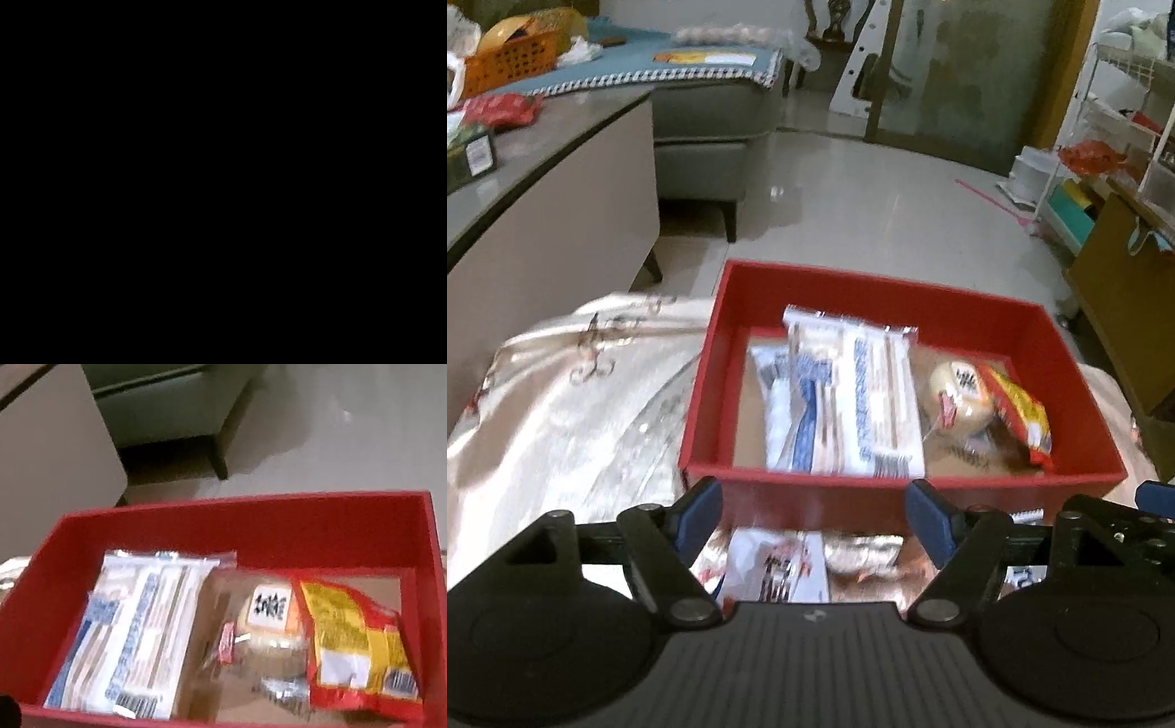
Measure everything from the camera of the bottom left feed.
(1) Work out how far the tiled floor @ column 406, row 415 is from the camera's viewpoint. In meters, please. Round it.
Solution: 1.09
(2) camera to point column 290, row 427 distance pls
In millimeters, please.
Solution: 1149
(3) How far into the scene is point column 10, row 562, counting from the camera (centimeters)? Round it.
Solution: 47
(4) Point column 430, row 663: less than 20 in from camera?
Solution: yep
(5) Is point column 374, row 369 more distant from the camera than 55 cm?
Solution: yep
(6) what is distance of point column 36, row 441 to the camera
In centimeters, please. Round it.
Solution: 64
